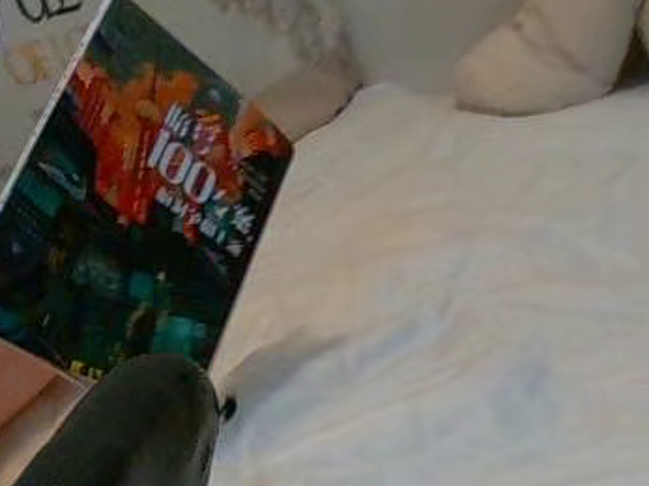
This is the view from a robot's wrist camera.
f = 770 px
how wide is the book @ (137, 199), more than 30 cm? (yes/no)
no
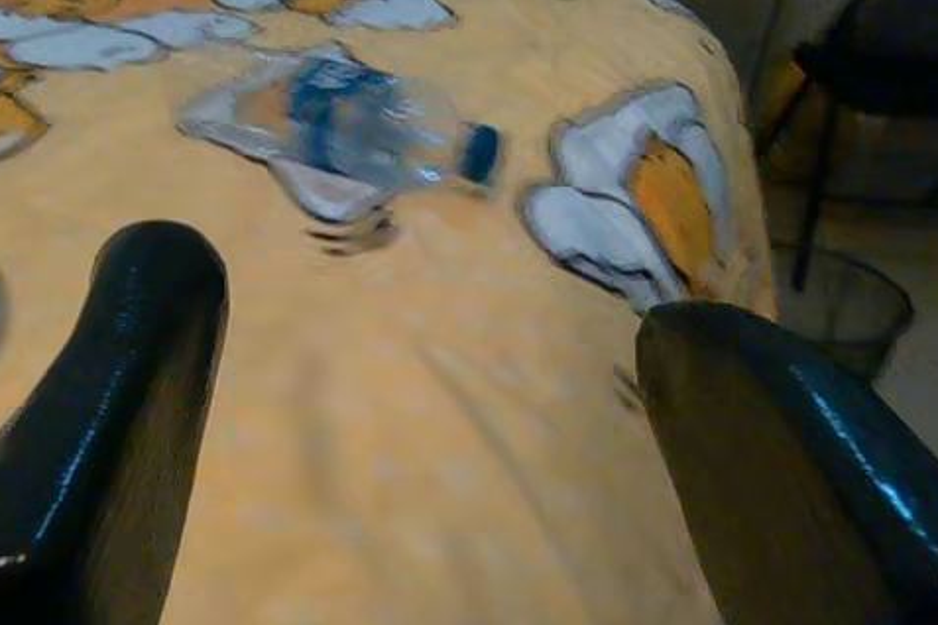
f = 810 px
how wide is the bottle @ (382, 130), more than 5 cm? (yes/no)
yes
